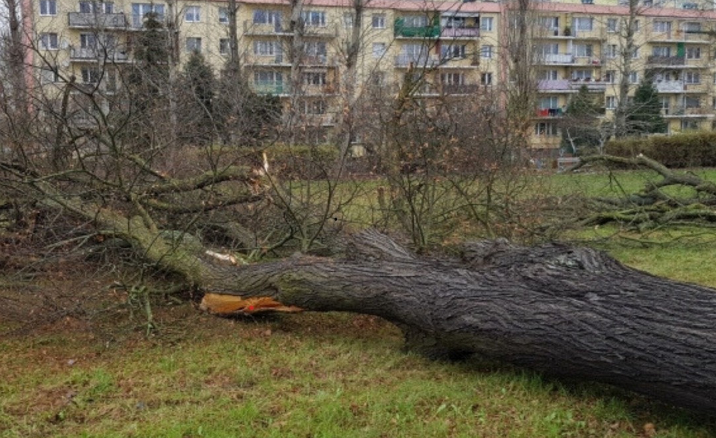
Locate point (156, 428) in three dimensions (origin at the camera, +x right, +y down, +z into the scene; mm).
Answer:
(-1122, 1169, 3905)

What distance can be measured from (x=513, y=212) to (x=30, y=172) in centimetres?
592

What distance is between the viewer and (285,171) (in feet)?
27.5

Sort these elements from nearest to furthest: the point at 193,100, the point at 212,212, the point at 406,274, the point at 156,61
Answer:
the point at 406,274 < the point at 212,212 < the point at 193,100 < the point at 156,61

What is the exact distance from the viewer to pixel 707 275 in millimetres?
8240

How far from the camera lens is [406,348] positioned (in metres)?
5.40

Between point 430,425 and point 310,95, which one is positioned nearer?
point 430,425

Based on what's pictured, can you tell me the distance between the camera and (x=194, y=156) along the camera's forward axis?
9.68 meters

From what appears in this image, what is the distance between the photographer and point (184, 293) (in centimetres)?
687

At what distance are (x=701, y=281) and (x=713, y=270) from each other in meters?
0.83

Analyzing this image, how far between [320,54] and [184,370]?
2732cm

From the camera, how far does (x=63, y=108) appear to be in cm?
669

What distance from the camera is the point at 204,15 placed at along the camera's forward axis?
45152 mm

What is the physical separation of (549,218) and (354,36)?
18.1 m

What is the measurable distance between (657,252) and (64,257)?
25.7ft

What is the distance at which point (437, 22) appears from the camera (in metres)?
7.97

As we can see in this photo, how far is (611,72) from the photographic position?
57.1 meters

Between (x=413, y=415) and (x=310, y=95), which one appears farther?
(x=310, y=95)

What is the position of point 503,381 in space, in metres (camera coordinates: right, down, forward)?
(0.94, 1.05, 4.58)

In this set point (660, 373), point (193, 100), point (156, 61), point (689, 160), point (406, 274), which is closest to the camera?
point (660, 373)

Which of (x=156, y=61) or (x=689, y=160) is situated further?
(x=689, y=160)

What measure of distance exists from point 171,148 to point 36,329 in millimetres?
4114

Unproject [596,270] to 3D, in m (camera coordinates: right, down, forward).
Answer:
(1.57, 0.34, 4.69)
